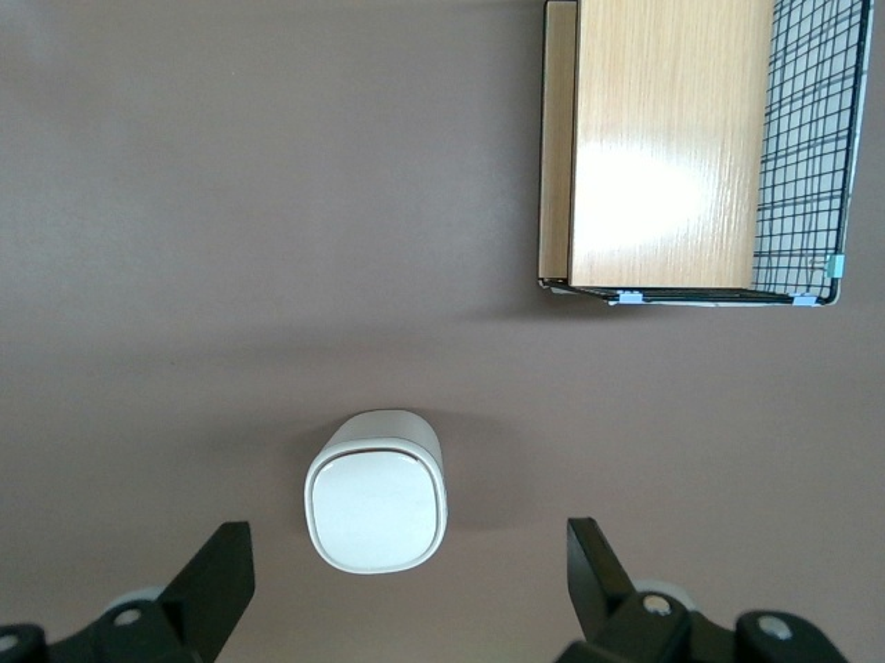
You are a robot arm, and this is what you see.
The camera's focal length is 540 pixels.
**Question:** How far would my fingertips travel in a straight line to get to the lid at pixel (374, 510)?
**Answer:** around 36.7 cm

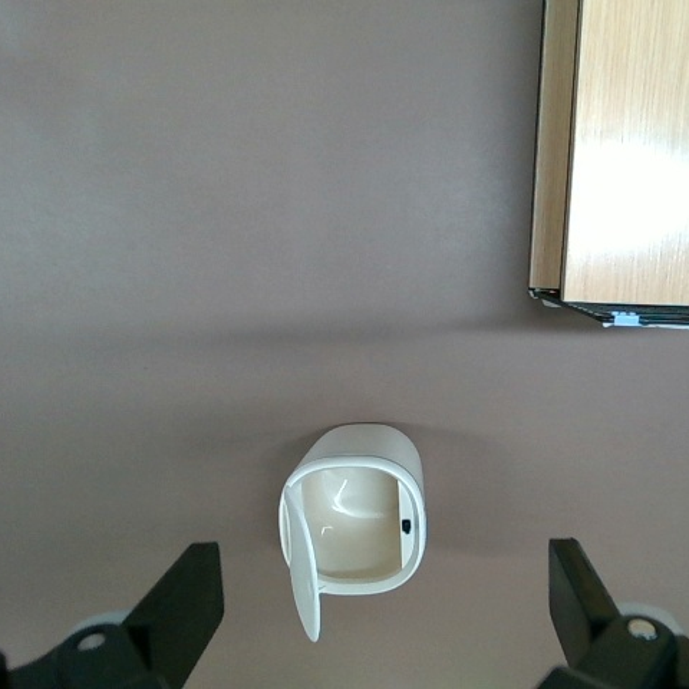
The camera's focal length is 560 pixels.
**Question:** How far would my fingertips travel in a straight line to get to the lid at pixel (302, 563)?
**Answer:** around 36.1 cm

